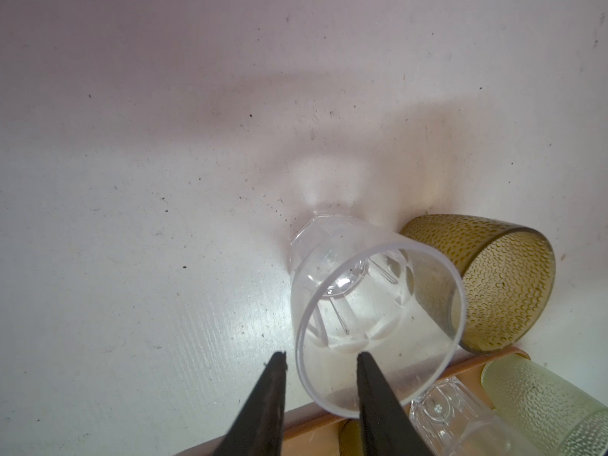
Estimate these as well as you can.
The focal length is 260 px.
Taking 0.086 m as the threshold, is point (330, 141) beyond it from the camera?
Yes.
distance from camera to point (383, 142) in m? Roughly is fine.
Point (383, 142) is at a depth of 0.18 m.
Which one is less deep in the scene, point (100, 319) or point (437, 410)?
Measured from the camera, the closer of point (100, 319) and point (437, 410) is point (100, 319).
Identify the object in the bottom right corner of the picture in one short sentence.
It is a pale green textured cup.
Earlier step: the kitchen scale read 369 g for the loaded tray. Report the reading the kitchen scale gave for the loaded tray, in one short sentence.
The kitchen scale read 369 g.
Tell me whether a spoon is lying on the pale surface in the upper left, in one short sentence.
No, there is no spoon there.
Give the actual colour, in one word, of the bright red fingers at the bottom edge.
Black
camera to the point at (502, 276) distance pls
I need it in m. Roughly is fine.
Measured from the camera, the point at (502, 276) is 0.17 m away.
